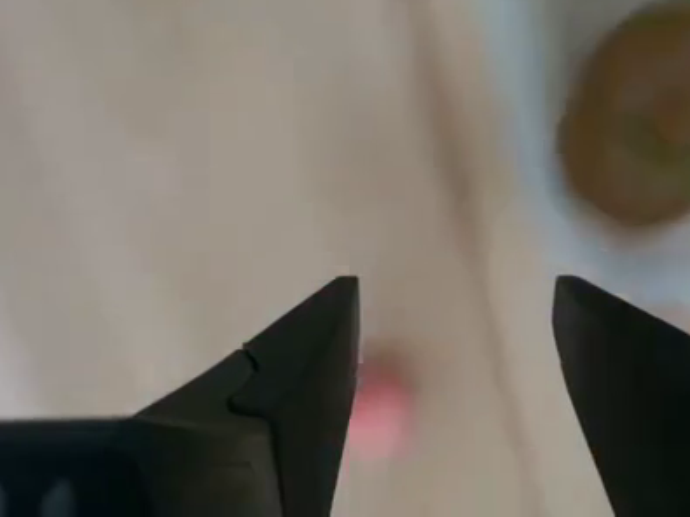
jaw alignment to the kiwi = 5.6 centimetres to the right, 2.3 centimetres up
TCP approach distance the kiwi = 5.1 centimetres
